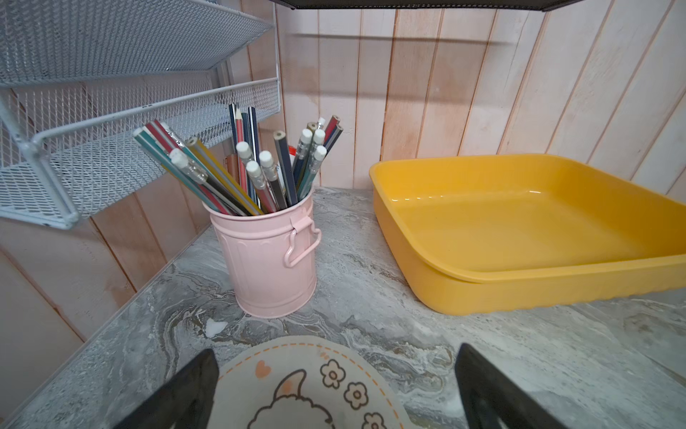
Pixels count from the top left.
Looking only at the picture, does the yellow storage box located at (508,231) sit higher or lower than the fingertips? higher
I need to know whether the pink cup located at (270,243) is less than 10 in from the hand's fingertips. yep
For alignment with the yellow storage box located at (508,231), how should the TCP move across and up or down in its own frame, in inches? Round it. right: 9 / down: 3
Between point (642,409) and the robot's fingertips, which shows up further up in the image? the robot's fingertips
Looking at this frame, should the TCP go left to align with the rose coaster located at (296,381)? yep
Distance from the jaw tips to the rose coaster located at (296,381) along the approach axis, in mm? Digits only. 54
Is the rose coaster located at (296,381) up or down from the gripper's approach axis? down
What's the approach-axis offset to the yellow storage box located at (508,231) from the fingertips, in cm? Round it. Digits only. 23
